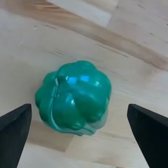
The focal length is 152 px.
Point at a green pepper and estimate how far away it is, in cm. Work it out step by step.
Position in the image: (74, 97)
Opposite edges: (66, 133), (78, 60)
Size in the image = √((78 − 66)² + (133 − 60)²) = 74 px
Real size ≈ 4.6 cm
Distance = focal length × real size / size in the image = 152 × 4.6 / 74 = 9.4 cm
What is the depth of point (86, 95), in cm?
8.7
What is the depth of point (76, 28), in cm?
10.2
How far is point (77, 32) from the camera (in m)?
0.10
